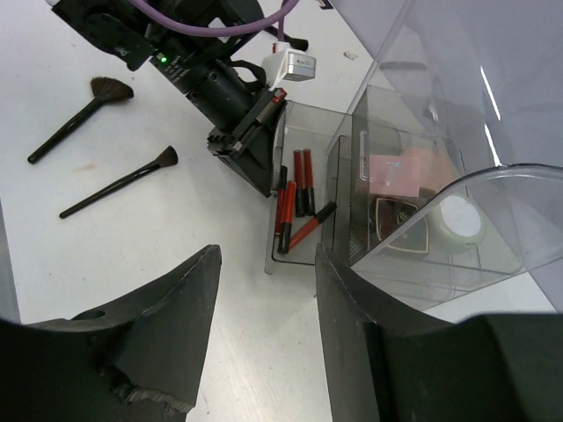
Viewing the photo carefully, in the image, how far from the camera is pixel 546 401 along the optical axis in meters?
0.029

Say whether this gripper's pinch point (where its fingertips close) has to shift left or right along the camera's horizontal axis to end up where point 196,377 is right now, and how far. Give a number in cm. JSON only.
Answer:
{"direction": "left", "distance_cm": 2.1}

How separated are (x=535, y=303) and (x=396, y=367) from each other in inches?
24.94

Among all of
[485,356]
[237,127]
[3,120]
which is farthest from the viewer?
[3,120]

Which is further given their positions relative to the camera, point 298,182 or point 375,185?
point 298,182

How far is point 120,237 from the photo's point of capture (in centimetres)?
44.5

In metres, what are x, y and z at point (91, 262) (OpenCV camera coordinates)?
(-0.236, 0.057, 0.423)

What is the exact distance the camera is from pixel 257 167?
1.369ft

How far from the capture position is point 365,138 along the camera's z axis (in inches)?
16.32

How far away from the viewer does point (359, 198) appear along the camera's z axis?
0.402 metres

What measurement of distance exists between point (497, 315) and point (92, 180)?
525 mm

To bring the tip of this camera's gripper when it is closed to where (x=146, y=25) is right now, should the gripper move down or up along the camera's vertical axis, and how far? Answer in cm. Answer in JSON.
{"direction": "up", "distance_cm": 18.6}

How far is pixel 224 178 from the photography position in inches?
20.51

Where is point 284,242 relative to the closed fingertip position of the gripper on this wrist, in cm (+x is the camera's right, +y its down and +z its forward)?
(1.0, 1.5, 27.3)

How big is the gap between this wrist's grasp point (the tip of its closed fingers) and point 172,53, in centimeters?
26.7

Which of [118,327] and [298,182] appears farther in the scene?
[298,182]

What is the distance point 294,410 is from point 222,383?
89 mm

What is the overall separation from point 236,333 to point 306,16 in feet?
2.240

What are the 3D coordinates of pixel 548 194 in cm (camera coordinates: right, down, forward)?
(25.5, -2.0, 32.6)

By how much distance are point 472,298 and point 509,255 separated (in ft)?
0.589

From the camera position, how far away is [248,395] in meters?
0.394

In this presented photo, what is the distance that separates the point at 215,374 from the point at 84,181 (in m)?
0.311

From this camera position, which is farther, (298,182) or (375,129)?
(298,182)

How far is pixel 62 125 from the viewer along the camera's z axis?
50.1 centimetres

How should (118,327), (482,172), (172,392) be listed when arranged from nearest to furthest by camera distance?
(118,327)
(172,392)
(482,172)

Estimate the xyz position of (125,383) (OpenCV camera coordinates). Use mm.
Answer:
(-28, 30, 62)

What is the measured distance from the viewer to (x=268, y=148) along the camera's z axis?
41.9cm
